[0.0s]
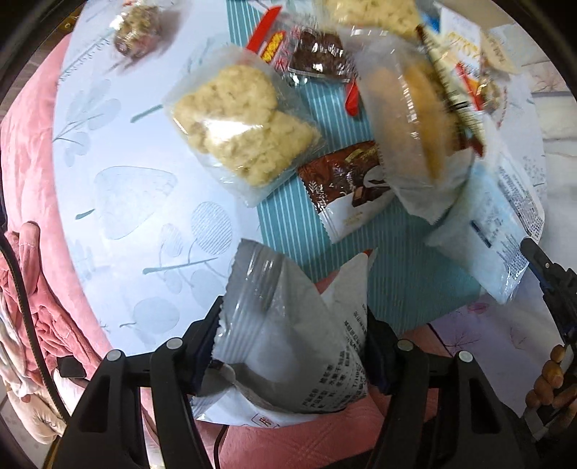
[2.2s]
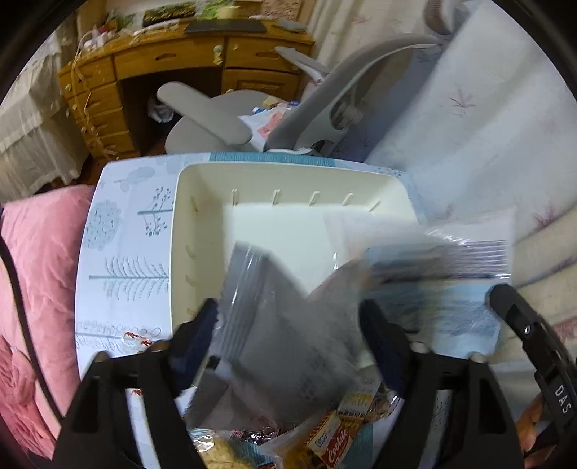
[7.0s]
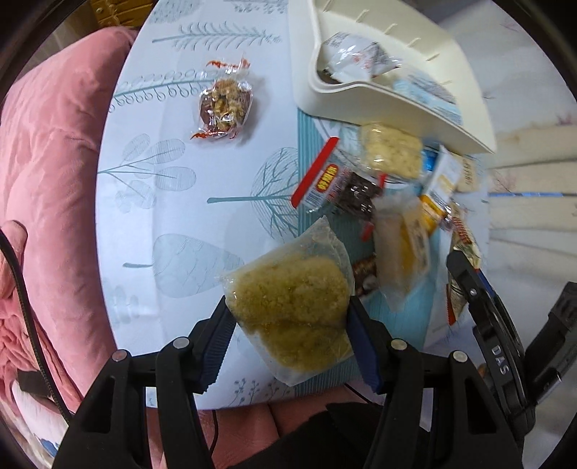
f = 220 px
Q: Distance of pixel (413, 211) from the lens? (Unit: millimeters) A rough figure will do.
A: 204 millimeters.
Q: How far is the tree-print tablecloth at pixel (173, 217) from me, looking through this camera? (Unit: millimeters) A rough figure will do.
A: 183 millimeters.
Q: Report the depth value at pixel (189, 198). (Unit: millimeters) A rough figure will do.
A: 186 millimeters.
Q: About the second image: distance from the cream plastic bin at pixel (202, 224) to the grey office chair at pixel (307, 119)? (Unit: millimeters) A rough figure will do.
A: 277 millimeters.
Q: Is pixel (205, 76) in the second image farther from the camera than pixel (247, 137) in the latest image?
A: Yes.
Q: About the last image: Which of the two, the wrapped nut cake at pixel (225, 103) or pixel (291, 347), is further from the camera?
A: The wrapped nut cake at pixel (225, 103).
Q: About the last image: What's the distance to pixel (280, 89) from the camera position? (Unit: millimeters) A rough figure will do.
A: 201 millimeters.
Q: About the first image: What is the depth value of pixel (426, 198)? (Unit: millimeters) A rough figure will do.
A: 122 millimeters.
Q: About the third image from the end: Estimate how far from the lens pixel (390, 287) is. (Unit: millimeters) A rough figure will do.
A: 190 millimeters.
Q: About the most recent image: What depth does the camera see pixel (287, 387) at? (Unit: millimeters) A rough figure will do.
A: 229 millimeters.
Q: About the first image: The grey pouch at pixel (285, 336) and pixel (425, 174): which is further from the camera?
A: Pixel (425, 174).
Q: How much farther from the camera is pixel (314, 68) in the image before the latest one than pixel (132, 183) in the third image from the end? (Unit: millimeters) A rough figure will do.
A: 471 millimeters.
